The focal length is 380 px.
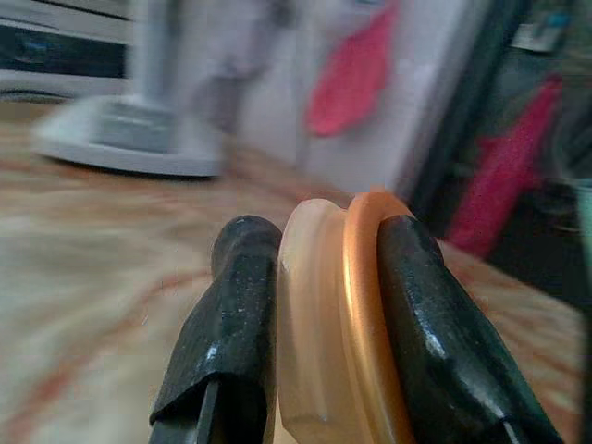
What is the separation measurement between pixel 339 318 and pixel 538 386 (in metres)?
0.367

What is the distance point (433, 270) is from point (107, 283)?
317 mm

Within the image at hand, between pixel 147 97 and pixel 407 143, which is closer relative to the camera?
pixel 147 97

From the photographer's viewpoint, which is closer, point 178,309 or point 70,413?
point 70,413

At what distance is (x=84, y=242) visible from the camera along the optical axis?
355 millimetres

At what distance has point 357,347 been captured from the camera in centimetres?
6.6

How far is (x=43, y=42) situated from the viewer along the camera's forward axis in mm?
744

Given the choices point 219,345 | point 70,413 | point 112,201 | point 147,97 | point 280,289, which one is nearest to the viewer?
point 219,345

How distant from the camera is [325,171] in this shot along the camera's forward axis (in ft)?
2.743

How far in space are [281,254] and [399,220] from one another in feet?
0.095

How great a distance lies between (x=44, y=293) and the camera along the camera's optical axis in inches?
11.43

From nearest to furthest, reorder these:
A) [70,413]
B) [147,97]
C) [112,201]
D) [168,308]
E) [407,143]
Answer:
[70,413] < [168,308] < [112,201] < [147,97] < [407,143]

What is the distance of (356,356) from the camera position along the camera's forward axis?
2.58 inches

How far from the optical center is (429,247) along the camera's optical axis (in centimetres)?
7.7

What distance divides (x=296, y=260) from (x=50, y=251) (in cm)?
33.8

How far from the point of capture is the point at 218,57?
0.830 meters

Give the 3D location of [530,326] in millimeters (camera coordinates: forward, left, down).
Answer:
(418, -262, 120)

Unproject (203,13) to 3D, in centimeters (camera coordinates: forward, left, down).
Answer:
(81.7, 21.3, -46.2)

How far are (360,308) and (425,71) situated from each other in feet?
2.369

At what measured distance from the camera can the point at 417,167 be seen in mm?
781

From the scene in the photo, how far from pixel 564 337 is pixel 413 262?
0.457 meters

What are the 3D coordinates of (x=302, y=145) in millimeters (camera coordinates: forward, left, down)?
(843, -5, -171)

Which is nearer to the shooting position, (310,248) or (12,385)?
(310,248)
